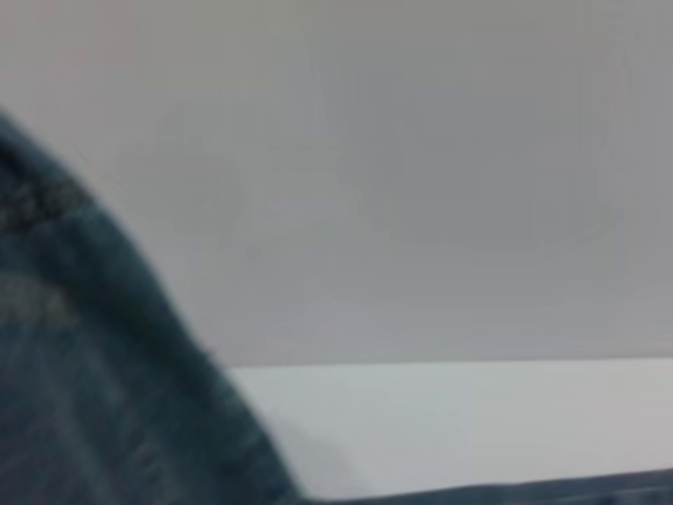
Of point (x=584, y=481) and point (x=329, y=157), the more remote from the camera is point (x=329, y=157).
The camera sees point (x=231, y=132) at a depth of 34cm.
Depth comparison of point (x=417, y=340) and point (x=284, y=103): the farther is point (x=417, y=340).
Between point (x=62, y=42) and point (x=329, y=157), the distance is 15cm.
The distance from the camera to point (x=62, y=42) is 34cm.
